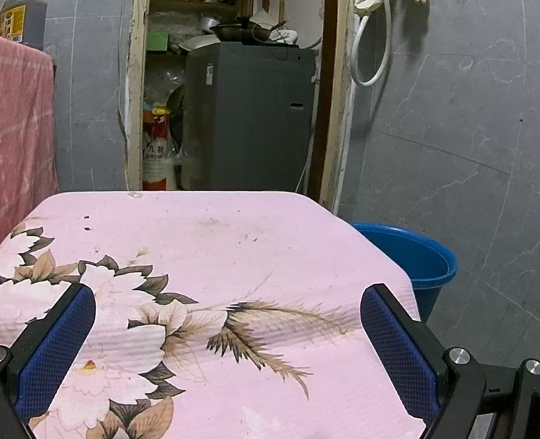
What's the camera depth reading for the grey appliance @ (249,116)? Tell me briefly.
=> Roughly 1340 millimeters from the viewpoint.
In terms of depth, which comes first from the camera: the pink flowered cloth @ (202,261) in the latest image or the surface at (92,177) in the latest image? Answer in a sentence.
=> The pink flowered cloth @ (202,261) in the latest image is nearer the lens.
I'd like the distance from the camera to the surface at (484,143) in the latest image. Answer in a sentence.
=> I'd estimate 721 millimeters.
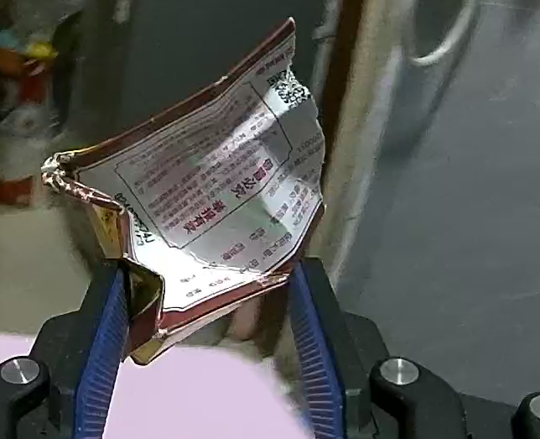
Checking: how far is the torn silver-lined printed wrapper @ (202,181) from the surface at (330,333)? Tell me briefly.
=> About 44 millimeters apart.
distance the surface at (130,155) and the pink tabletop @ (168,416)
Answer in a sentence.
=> It's about 244 millimeters.
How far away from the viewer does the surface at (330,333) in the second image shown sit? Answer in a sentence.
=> I'd say 96 millimeters.
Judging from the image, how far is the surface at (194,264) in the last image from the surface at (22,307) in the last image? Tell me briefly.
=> Close to 1169 millimeters.
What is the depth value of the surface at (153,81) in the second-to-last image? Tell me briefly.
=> 1832 millimeters from the camera.
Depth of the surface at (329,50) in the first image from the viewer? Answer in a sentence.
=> It's 1071 millimeters away.
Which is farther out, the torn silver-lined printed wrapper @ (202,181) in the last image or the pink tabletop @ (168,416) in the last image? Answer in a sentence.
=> The pink tabletop lies farther out.
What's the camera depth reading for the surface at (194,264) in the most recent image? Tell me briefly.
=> Roughly 115 millimeters.
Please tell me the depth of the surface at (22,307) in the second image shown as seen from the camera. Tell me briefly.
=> Depth: 1115 millimeters.
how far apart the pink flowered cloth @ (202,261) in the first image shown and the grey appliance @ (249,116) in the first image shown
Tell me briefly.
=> Approximately 1132 millimeters.
